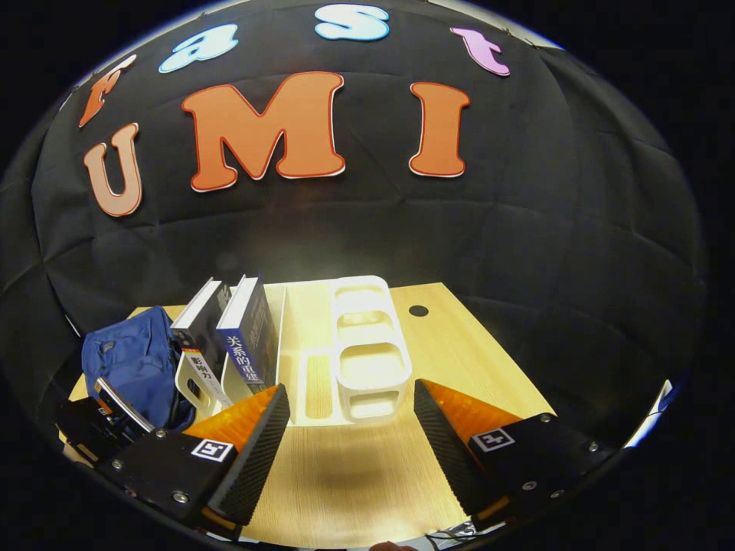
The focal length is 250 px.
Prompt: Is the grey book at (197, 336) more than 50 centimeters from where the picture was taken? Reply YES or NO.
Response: NO

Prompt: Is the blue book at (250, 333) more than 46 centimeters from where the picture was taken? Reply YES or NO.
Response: NO

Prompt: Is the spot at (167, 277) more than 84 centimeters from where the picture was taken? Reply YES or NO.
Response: NO

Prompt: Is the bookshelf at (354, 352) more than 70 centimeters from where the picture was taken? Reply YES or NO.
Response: NO

